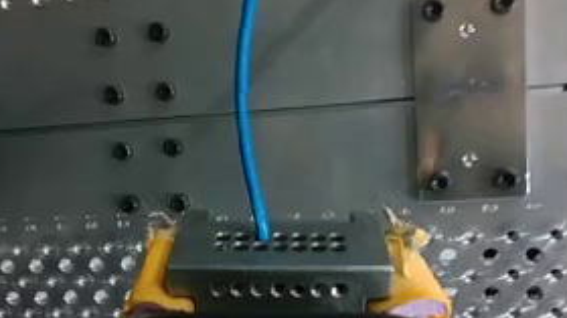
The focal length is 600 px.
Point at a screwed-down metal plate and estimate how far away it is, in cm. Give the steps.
Location: (468, 25)
Endpoints: (416, 93), (525, 89)
Span in the image = sqrt((525 - 416)**2 + (93 - 89)**2) = 109 px
Actual span ~ 5.0 cm
Distance = focal length * actual span / span in the image = 600 * 5.0 / 109 = 27.5 cm
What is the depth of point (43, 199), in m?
0.359
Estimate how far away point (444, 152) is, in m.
0.298
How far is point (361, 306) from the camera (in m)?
0.115
